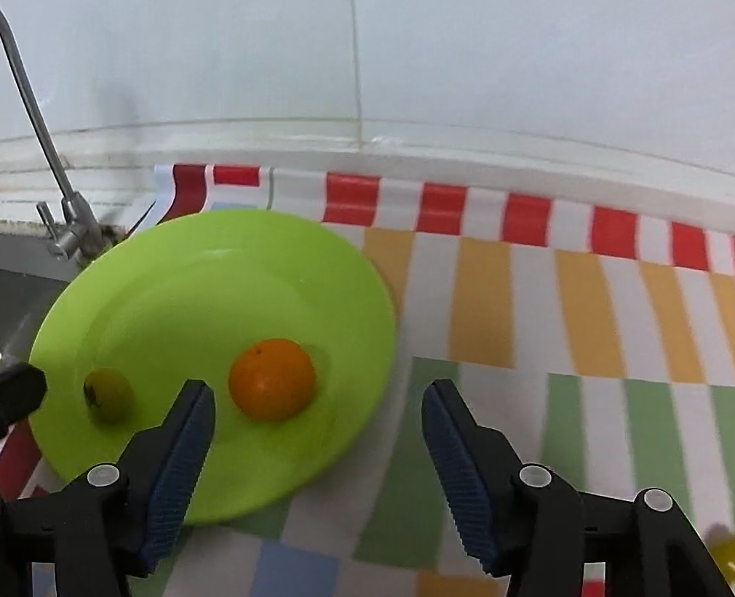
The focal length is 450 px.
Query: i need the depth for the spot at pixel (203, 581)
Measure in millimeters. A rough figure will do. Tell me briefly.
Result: 160 mm.
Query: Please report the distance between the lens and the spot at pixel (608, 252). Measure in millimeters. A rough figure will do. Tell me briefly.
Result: 304 mm, roughly.
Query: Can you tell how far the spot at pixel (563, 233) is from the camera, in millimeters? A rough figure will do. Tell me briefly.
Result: 313 mm from the camera.
